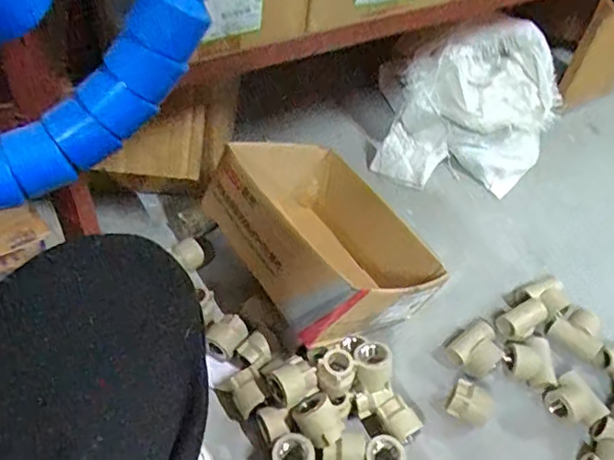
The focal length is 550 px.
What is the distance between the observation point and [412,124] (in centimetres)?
92.5

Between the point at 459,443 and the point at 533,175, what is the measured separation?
502 millimetres

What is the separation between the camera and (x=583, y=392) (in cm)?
68.8

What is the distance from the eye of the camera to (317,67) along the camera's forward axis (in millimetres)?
788

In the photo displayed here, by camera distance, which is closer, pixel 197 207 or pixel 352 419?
pixel 352 419

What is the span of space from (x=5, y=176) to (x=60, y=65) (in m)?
0.110

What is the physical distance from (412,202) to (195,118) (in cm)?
38.9

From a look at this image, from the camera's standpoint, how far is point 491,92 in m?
0.858

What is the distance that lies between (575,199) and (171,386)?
0.821m

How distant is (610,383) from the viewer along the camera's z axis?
0.714 m

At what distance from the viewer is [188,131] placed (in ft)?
2.356

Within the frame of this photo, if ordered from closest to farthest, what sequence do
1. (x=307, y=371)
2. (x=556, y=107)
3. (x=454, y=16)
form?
(x=307, y=371) → (x=454, y=16) → (x=556, y=107)

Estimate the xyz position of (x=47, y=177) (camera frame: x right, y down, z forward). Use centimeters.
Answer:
(-21.9, -4.5, 46.6)

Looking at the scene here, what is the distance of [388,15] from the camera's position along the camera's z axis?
2.082 ft

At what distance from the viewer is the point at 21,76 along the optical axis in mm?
456

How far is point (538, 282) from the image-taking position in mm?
790

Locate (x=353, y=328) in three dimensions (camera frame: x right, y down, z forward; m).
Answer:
(0.055, 0.119, 0.660)

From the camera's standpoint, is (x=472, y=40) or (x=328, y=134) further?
(x=328, y=134)

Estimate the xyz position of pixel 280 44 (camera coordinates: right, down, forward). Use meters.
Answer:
(-0.030, -0.206, 0.608)

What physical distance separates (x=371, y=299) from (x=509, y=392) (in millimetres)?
242

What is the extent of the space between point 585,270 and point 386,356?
1.339 feet

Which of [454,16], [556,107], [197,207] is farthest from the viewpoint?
[556,107]

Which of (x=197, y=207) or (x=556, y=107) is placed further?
(x=556, y=107)
